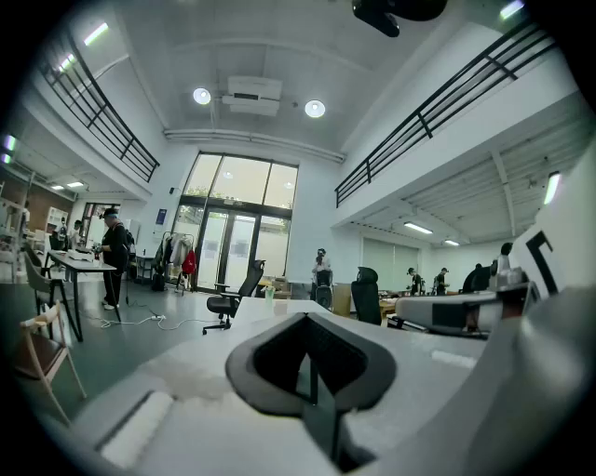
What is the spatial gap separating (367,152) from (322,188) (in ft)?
5.482

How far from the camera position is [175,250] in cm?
275.2

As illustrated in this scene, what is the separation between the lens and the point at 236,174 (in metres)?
3.957

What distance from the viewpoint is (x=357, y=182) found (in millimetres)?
3224

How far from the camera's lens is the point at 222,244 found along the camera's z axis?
142.18 inches

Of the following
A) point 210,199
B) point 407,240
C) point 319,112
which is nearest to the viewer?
point 319,112

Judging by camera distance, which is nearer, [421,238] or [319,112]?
[319,112]

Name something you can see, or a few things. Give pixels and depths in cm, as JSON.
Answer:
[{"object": "greenish cup", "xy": [269, 293], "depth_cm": 117.6}]

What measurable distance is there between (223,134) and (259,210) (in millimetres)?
2732

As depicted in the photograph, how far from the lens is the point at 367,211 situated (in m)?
2.838

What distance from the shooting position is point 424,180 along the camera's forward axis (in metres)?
1.582

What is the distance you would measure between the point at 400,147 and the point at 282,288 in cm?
390.2

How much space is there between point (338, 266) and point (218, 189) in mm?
4276

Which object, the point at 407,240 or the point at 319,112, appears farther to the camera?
the point at 407,240

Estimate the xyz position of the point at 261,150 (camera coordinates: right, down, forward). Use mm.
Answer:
(-1265, -2812, 3840)

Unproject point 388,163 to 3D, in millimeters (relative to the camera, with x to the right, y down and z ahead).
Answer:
(1688, -1506, 2279)

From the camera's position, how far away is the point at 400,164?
1.881 meters

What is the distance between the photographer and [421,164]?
151.3cm
